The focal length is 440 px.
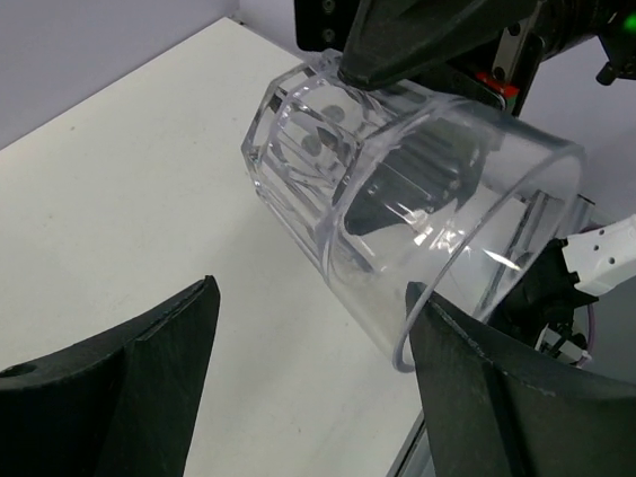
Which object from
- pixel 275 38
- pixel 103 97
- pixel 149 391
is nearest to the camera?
pixel 149 391

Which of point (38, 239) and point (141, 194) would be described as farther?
point (141, 194)

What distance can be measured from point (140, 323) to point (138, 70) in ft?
2.623

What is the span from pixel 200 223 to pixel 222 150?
0.473ft

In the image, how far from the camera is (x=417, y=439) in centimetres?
52.6

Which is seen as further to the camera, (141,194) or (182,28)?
(182,28)

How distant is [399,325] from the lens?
0.370 ft

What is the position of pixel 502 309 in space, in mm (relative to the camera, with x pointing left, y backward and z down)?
(-258, -610, 100)

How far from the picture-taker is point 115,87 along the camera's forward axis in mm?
756

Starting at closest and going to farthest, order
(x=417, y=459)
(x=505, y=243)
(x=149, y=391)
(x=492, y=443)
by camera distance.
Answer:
(x=492, y=443), (x=149, y=391), (x=505, y=243), (x=417, y=459)

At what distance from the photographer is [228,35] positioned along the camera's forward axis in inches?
34.32

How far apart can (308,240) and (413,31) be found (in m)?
0.075

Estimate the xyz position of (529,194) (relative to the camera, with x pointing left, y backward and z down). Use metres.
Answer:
(-0.067, -0.138, -0.014)

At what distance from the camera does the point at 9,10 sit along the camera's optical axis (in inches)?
22.13

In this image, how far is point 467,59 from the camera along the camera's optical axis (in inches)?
7.66

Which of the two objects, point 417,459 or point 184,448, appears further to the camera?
point 417,459

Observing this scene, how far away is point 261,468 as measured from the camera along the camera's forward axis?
19.27 inches

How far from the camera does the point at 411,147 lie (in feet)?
0.379

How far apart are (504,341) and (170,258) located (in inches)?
22.31

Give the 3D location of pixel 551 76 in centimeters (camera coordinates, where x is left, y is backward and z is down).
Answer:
(-35.8, -66.1, -24.9)

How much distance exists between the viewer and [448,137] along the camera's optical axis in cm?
11.4

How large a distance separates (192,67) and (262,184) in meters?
0.750

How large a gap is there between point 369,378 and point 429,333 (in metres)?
0.469
